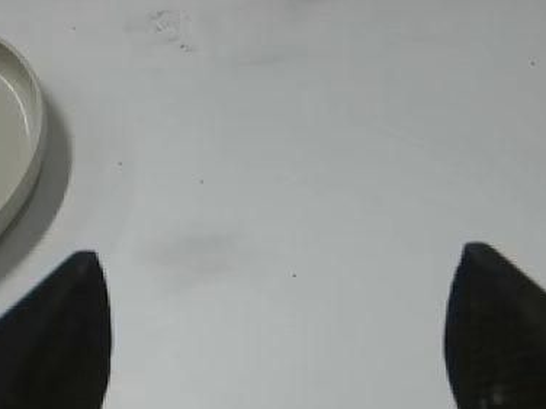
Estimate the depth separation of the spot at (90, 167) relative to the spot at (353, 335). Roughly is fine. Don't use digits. seven centimetres
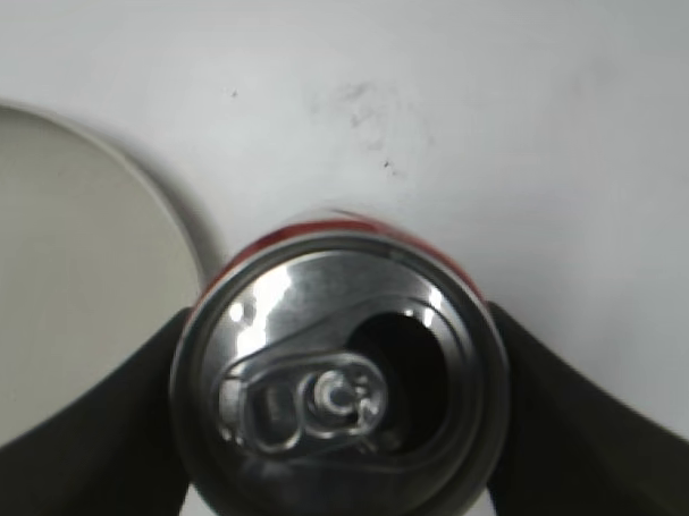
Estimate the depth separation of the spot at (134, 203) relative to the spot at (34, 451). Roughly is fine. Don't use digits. twenty centimetres
